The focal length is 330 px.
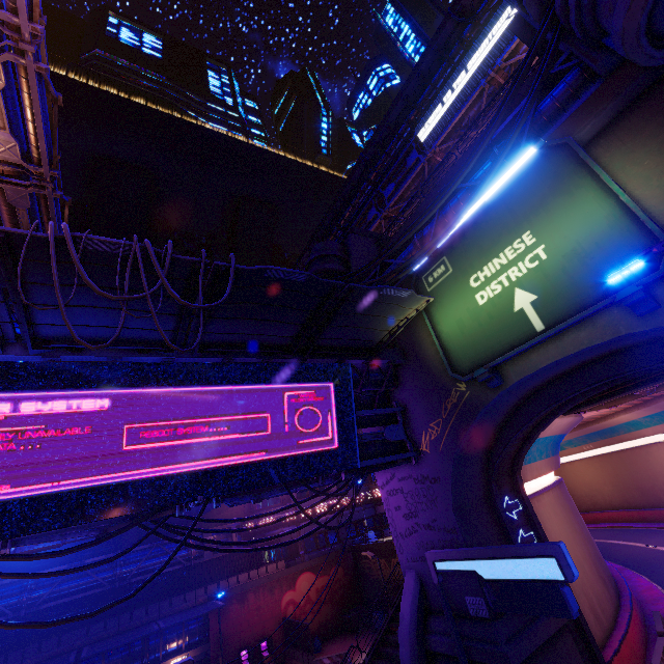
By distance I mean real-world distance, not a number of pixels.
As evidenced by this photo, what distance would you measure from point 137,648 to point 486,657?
25.1m

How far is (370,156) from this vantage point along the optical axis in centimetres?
4178

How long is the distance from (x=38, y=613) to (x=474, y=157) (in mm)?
36774

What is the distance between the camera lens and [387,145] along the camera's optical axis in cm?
4109

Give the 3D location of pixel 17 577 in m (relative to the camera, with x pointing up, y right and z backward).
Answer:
(-6.03, -7.74, -8.16)

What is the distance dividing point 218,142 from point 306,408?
71.6 metres

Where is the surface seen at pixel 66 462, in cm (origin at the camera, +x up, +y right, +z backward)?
(-350, -713, -893)

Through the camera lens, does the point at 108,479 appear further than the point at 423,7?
No

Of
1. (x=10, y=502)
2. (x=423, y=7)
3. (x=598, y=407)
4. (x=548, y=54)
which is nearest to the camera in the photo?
(x=10, y=502)

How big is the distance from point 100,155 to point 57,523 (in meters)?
68.3

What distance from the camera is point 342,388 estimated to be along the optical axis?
14148 mm

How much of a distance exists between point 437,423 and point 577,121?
40.0 feet

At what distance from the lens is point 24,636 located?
69.8 feet

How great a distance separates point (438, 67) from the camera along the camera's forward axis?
34750mm

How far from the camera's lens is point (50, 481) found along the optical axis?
8.66 meters

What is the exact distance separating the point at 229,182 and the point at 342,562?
67.1 m

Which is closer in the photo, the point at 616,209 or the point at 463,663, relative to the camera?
the point at 616,209

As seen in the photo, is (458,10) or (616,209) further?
(458,10)

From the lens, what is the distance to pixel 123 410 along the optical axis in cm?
987

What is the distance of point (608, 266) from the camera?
954 cm

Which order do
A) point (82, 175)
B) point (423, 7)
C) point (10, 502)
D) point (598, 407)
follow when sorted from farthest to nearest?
point (423, 7)
point (82, 175)
point (598, 407)
point (10, 502)

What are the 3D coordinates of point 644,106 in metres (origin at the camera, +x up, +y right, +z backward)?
(6.49, 8.99, -9.55)

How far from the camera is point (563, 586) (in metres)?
8.89
